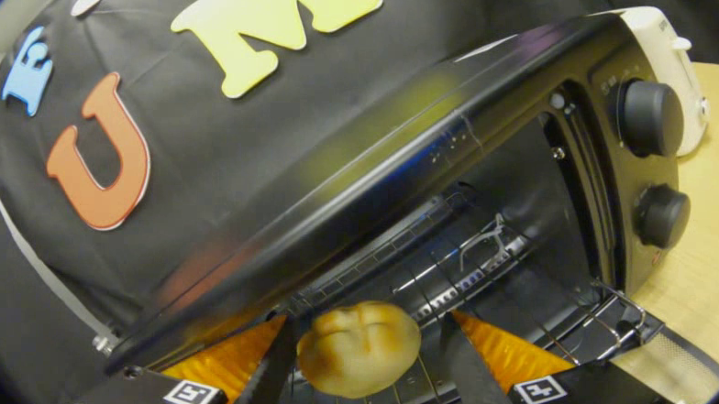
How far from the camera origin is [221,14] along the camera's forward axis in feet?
1.376

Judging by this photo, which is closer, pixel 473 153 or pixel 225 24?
pixel 473 153

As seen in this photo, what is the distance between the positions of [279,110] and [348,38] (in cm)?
18.4

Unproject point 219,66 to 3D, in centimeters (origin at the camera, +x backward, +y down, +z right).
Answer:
(-43.3, -27.4, -24.5)

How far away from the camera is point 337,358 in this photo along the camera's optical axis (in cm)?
12.7

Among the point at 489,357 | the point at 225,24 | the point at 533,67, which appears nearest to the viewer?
the point at 533,67

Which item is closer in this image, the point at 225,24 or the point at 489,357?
the point at 489,357

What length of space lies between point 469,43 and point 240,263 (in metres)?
0.555

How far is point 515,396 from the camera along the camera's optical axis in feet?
0.195

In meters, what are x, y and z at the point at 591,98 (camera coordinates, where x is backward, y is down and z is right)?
(-0.068, -0.038, 0.073)

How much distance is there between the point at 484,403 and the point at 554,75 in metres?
0.120

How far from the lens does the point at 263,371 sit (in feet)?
0.295

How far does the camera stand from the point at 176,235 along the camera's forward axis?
0.463 m

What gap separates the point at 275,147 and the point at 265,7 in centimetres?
31.9

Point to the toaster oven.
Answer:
[533,170]

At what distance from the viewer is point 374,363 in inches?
4.92

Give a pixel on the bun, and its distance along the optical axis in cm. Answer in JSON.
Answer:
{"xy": [359, 349], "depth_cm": 12.9}

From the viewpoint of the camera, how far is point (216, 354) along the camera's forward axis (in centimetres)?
9.6

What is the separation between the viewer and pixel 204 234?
1.528ft
